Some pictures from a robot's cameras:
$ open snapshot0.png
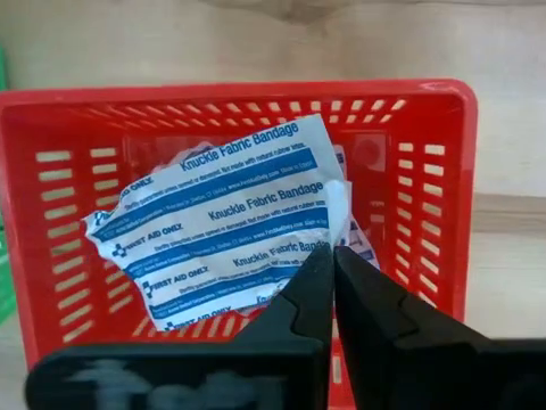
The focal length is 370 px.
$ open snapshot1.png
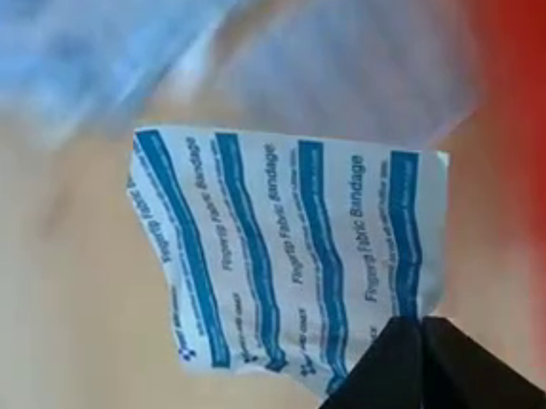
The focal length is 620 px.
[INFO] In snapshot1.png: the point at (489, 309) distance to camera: 211 mm
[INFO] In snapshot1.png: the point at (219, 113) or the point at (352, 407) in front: the point at (352, 407)
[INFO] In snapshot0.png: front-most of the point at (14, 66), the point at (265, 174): the point at (265, 174)
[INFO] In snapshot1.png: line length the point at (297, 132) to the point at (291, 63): 22 mm
